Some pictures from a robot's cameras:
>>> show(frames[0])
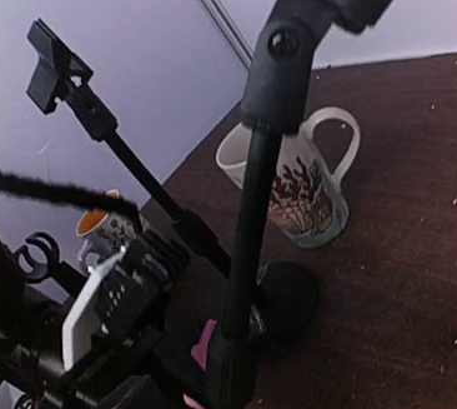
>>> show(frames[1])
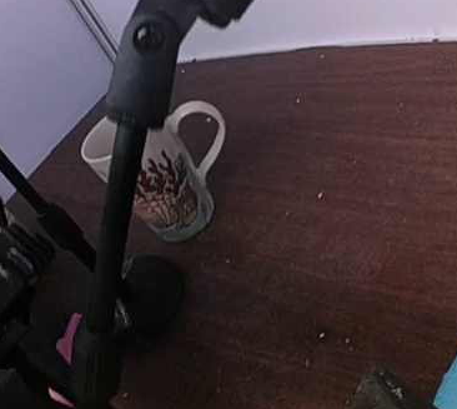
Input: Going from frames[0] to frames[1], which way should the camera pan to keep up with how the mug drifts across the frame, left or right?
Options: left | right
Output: left
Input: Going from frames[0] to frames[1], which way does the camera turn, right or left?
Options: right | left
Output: right
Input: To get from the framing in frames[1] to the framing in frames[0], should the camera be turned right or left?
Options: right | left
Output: left
